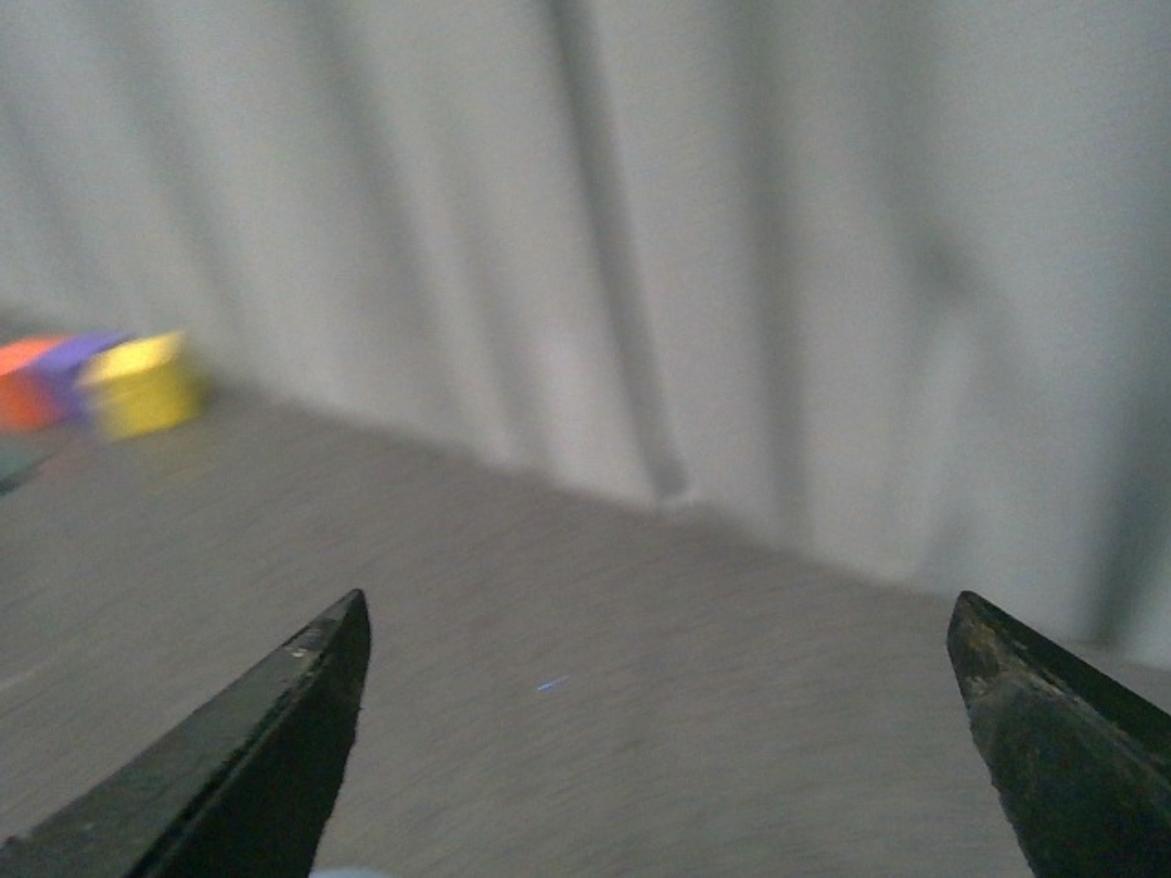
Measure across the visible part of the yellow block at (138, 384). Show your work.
True size ≈ 8.6 cm
Edge pixels: (126, 345), (153, 430)
Size in pixels = √((153 - 126)² + (430 - 345)²) = 89 px
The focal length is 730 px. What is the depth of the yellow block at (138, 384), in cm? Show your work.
Depth = focal length × true size / size in pixels = 730 × 8.6 / 89 = 70.5 cm
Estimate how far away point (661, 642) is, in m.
0.40
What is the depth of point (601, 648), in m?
0.40
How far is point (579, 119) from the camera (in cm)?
38.2
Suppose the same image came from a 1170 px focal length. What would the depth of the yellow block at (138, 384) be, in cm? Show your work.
Depth = focal length × true size / size in pixels = 1170 × 8.6 / 89 = 113.1 cm
